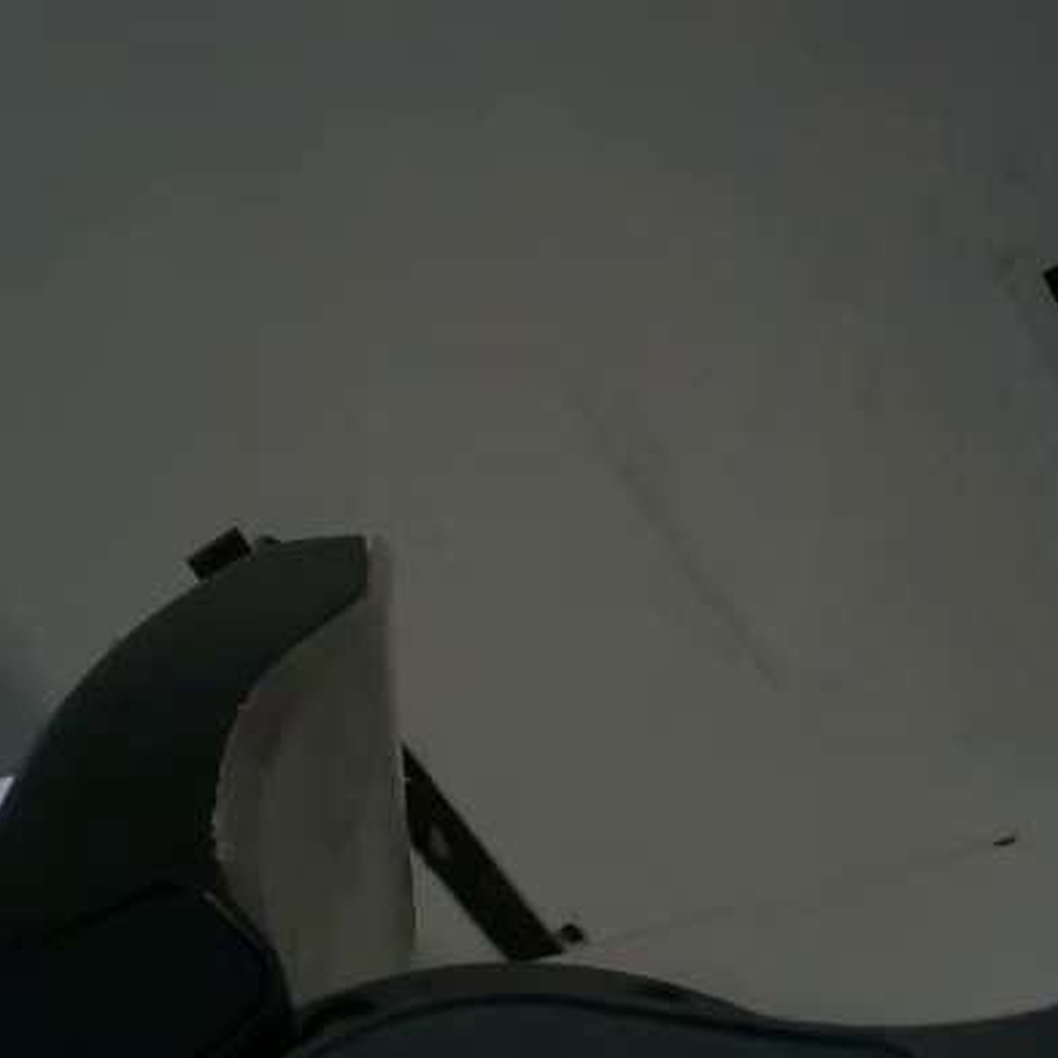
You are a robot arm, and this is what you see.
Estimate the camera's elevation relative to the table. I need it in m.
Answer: 0.214 m.
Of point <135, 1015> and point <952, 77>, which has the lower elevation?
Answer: Point <952, 77>.
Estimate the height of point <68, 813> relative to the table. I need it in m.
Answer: 0.166 m.
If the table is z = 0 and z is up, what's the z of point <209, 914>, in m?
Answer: 0.171 m.
